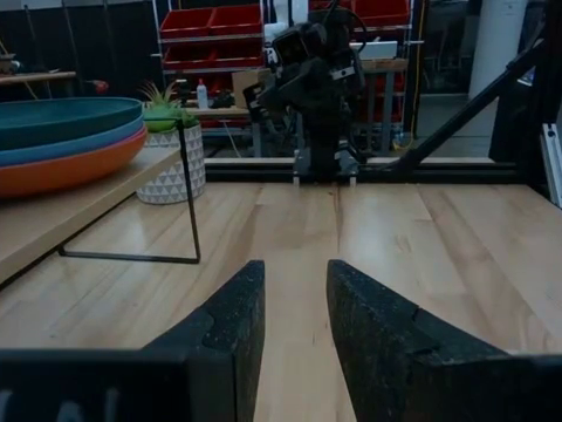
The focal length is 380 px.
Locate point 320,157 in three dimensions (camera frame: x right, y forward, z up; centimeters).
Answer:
(7.3, 71.7, 10.0)

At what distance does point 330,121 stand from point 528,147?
34.4 cm

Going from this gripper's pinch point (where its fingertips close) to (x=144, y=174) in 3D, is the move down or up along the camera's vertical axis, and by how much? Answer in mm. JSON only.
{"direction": "up", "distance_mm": 53}

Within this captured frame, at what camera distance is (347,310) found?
0.09m

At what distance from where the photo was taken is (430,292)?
1.289 ft

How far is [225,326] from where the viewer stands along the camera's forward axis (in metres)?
0.07

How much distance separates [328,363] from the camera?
306mm

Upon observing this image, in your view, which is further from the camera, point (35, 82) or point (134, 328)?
point (35, 82)

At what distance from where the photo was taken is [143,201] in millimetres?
668

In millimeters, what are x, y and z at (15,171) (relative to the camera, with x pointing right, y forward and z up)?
(-178, 246, 26)

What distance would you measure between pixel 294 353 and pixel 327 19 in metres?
0.48

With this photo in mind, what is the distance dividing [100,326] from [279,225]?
0.28 metres

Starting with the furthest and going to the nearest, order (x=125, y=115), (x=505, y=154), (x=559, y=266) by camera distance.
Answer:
(x=505, y=154), (x=559, y=266), (x=125, y=115)

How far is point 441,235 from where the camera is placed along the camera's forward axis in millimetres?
515

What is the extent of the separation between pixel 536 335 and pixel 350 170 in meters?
0.43

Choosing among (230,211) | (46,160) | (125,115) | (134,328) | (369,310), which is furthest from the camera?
(230,211)

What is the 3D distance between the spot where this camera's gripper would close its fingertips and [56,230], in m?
0.19

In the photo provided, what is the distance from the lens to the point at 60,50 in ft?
11.52

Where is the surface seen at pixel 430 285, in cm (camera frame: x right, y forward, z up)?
(15.8, 40.6, -7.9)

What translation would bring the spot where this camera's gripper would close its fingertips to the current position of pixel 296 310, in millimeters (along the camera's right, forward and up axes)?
(9, 263, -77)

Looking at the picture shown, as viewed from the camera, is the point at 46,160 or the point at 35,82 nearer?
the point at 46,160

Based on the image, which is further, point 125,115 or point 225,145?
point 225,145

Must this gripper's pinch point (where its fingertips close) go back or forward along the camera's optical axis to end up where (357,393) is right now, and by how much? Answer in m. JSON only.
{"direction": "back", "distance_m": 0.027}

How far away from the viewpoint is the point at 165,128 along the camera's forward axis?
61.9 cm

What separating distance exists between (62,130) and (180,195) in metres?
0.40

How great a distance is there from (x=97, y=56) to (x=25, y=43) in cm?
71.9

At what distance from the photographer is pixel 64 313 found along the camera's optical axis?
0.37 metres
